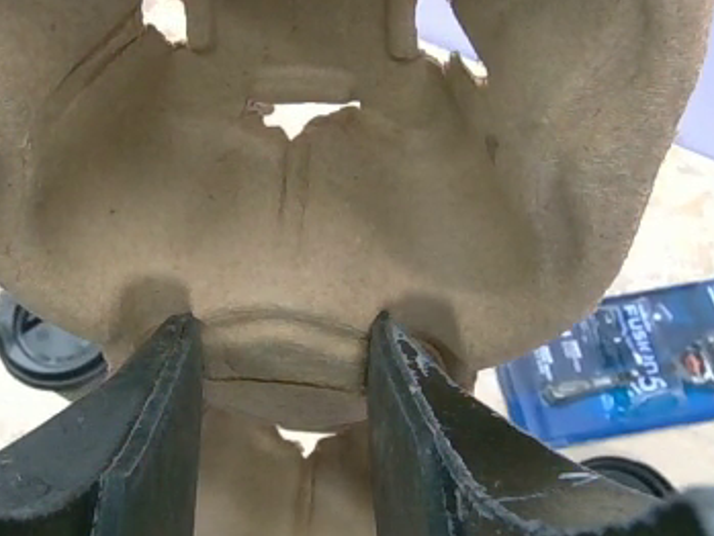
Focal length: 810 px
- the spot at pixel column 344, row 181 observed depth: 147mm
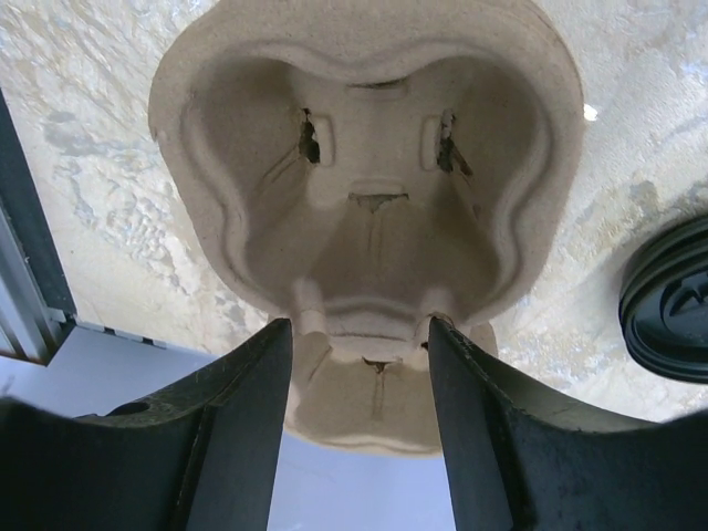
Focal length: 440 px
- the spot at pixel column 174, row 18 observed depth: 153mm
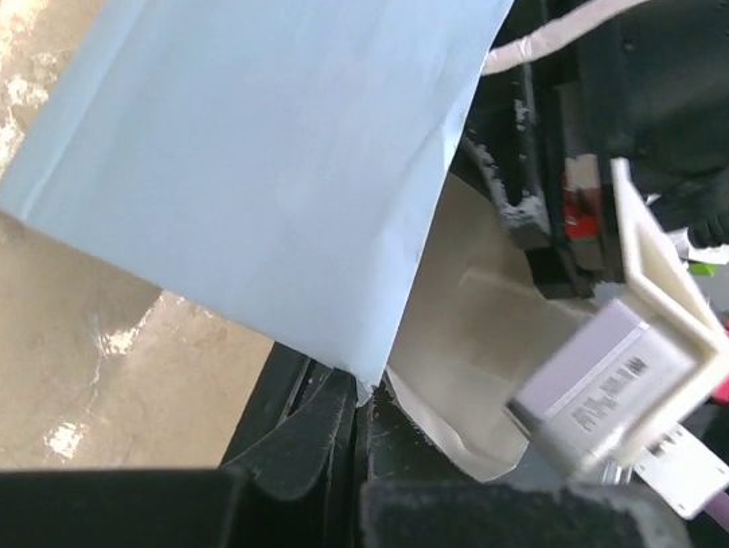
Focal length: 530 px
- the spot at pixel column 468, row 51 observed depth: 143mm
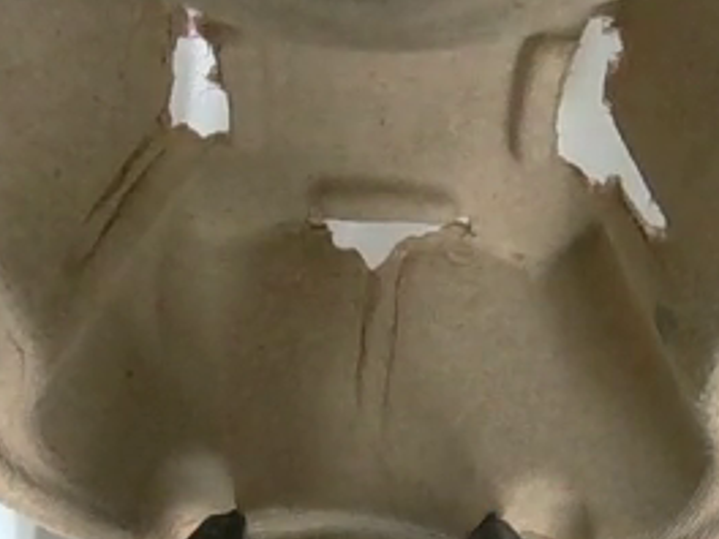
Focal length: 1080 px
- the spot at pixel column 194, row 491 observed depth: 141mm
